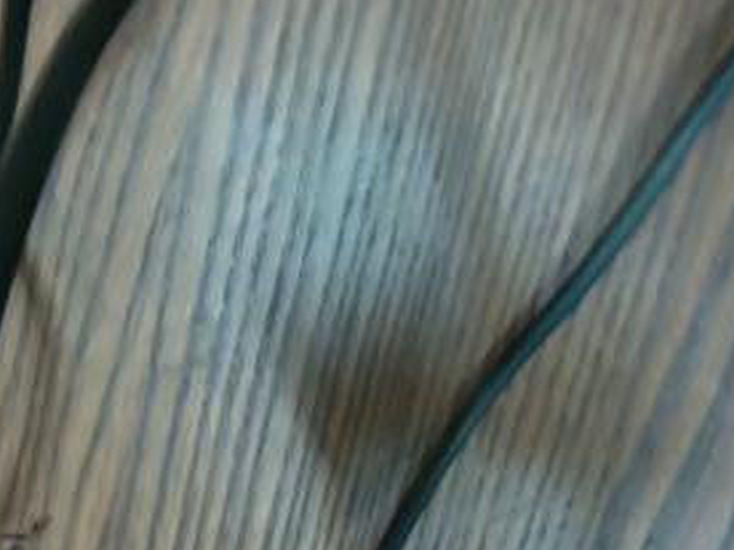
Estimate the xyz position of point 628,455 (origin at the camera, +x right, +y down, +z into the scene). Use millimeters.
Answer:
(45, 31, 152)

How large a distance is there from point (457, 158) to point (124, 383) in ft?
0.262

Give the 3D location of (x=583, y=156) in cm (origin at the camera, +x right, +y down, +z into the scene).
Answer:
(3.6, -2.0, 14.7)

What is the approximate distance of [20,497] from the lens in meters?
0.182

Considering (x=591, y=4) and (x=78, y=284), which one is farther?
(x=78, y=284)

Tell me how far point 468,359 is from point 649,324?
0.031 metres

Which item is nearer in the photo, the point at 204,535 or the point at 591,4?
the point at 591,4

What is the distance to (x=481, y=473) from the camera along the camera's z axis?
0.519 ft

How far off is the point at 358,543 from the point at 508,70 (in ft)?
0.299

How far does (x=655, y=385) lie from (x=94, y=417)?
4.26 inches

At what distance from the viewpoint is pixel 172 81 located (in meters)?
0.161

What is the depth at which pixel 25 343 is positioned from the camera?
0.176m

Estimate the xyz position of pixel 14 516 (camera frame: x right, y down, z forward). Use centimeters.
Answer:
(-7.7, 5.3, 18.3)

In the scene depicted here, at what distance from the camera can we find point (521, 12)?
0.479 feet

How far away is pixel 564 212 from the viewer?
0.488 ft

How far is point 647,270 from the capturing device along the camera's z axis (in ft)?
0.483

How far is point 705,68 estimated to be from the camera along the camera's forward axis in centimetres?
14.1

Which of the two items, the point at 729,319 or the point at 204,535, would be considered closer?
the point at 729,319

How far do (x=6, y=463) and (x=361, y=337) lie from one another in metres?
0.085

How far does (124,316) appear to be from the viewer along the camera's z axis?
0.170 metres

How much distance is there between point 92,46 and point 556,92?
87 mm
